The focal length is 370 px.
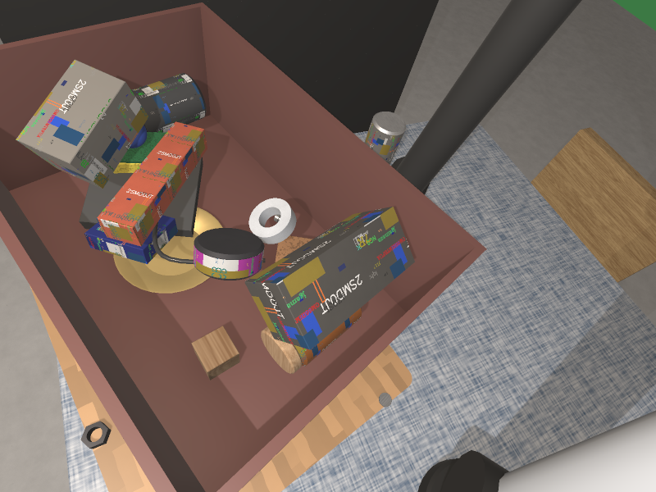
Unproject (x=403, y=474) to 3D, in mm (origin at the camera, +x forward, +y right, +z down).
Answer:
(500, 101, 306)

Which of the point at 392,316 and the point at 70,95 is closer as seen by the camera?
the point at 70,95

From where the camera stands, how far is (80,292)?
546mm

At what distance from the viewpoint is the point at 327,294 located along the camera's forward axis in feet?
1.24

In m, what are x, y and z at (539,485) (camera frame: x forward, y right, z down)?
(0.333, 0.189, 0.214)

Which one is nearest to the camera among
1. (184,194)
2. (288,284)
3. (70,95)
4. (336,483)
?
(288,284)

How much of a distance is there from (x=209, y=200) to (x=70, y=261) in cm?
23.3

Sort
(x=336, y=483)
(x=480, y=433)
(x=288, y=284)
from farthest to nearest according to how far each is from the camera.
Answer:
(x=480, y=433) → (x=336, y=483) → (x=288, y=284)

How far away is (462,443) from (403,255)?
0.30 meters

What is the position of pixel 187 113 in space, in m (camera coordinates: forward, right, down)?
(0.599, -0.226, -0.213)

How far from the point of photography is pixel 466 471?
1.402 feet

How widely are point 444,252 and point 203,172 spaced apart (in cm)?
47.0

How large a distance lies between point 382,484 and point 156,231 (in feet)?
1.48

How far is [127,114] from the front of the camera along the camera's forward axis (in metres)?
0.47

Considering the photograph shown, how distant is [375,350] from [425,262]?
0.687ft

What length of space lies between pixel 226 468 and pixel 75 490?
0.553 ft

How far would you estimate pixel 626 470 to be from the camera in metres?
0.27

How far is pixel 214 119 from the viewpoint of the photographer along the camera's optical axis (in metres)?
0.79

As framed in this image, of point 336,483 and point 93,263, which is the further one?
point 93,263

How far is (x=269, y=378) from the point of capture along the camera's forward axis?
1.742ft

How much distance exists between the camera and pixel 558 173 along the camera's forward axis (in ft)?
5.77

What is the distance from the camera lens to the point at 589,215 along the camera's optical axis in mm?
1679

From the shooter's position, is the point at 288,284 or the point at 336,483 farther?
the point at 336,483
